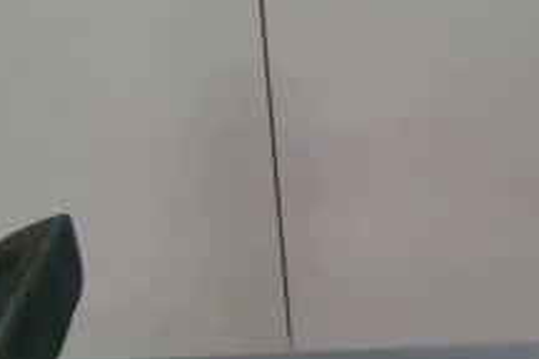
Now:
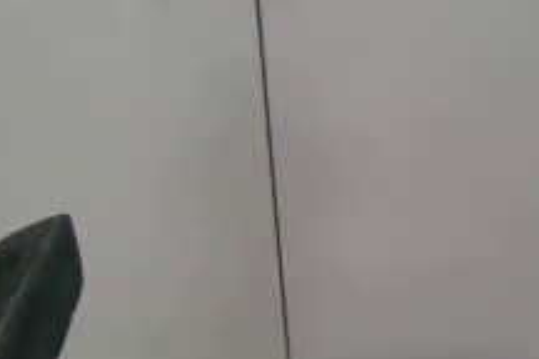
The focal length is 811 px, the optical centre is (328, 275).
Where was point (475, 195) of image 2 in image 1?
[469, 171]
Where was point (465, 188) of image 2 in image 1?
[459, 163]
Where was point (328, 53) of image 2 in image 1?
[327, 31]
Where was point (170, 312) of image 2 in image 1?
[176, 287]
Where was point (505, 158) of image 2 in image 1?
[497, 134]
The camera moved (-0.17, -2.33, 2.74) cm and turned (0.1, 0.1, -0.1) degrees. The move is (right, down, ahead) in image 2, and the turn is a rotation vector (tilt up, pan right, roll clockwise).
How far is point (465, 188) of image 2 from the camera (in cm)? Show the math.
Same point in image 1: (459, 163)
Lens distortion: small
With the camera's turn undone = (459, 163) rotated by (-0.1, -0.1, 0.1) degrees = (458, 165)
Parallax in y = 165 − 188 = -23 px
Pixels from centre = 165 − 275 = -110 px
Depth = (focal length × move down − pixels from centre × move ahead) ÷ parallax = (811 × (-2.33) − (-110) × 2.74) ÷ (-23) = (-1889.63 − (-301.4)) ÷ (-23) = -1588.23 ÷ (-23) = 69.1 cm
